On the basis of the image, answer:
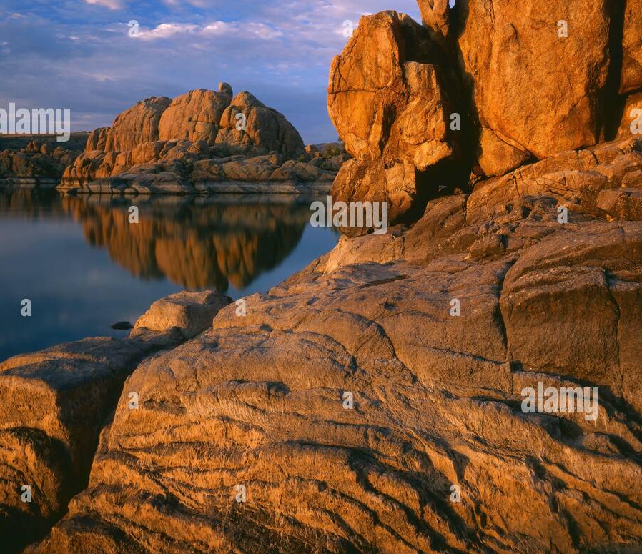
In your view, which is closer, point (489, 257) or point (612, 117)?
point (489, 257)

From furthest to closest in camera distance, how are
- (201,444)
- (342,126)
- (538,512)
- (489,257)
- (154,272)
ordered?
1. (154,272)
2. (342,126)
3. (489,257)
4. (201,444)
5. (538,512)

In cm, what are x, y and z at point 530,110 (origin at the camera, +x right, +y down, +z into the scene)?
(611, -484, 1563)

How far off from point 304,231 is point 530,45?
38.7 metres

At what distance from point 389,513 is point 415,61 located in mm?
15673

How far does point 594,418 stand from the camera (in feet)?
25.4

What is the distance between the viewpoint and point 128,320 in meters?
24.2

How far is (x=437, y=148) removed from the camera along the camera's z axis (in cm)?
1828

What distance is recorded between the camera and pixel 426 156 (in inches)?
733

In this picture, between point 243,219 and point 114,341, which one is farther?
point 243,219

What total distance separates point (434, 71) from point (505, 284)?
36.0 feet

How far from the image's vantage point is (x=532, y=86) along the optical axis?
50.5 feet

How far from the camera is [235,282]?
109 ft

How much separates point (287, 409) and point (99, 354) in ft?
15.6

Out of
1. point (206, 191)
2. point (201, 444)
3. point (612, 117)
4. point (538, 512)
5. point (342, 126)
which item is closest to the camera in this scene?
point (538, 512)

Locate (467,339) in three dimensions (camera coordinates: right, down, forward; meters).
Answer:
(2.37, 1.01, 8.89)

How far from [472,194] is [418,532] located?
38.5 feet

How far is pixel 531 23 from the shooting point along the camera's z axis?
1500 centimetres

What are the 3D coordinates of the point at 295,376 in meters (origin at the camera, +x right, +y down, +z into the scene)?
(-0.41, 1.63, 9.31)

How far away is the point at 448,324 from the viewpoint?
9113 millimetres

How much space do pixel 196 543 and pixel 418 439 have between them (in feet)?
11.2

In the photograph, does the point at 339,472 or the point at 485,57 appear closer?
the point at 339,472

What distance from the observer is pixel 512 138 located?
16736 mm
